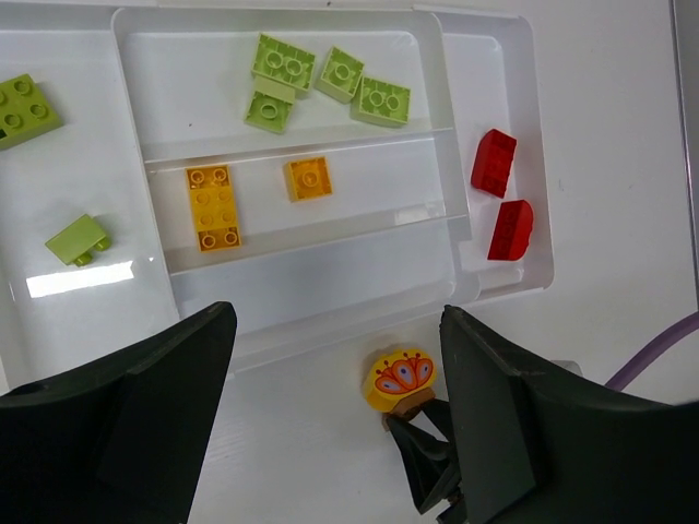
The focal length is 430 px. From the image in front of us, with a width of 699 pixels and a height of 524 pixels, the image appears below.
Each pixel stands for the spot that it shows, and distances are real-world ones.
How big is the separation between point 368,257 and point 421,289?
6.5cm

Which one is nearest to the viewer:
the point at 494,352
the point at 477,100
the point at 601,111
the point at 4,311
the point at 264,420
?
the point at 494,352

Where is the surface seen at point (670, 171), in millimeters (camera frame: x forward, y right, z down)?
(564, 426, -125)

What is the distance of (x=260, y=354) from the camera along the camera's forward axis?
0.360 m

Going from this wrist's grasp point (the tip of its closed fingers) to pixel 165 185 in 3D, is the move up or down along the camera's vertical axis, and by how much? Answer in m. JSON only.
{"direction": "up", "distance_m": 0.078}

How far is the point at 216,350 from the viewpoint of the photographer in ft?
0.431

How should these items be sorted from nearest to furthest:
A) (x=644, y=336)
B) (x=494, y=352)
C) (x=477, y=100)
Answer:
(x=494, y=352), (x=477, y=100), (x=644, y=336)

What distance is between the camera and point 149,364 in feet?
0.294

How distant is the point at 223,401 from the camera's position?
35.2cm

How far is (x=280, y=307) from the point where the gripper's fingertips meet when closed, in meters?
0.222

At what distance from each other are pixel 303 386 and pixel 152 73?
0.280 metres

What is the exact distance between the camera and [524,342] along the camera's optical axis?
1.558 feet

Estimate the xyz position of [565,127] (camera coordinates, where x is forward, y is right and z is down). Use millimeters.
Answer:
(488, 247, -159)

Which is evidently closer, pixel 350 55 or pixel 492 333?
pixel 492 333

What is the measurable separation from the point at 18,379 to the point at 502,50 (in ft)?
1.688

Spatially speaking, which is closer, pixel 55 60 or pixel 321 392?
pixel 55 60

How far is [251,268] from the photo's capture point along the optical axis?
35.4 cm

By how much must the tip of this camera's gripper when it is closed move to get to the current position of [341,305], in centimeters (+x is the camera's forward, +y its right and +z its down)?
(23.7, -0.1, 1.9)

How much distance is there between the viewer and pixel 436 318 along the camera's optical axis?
429mm

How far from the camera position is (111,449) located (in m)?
0.076

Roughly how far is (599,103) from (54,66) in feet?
1.803

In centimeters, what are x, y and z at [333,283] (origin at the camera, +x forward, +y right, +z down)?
(38.3, -1.4, 1.5)

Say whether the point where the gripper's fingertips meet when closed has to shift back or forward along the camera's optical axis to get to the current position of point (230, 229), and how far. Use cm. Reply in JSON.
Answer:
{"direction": "forward", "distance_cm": 17.9}

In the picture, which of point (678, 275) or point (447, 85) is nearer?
point (447, 85)

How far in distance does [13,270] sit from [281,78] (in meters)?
0.238

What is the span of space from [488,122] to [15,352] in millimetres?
454

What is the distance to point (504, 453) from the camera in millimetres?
84
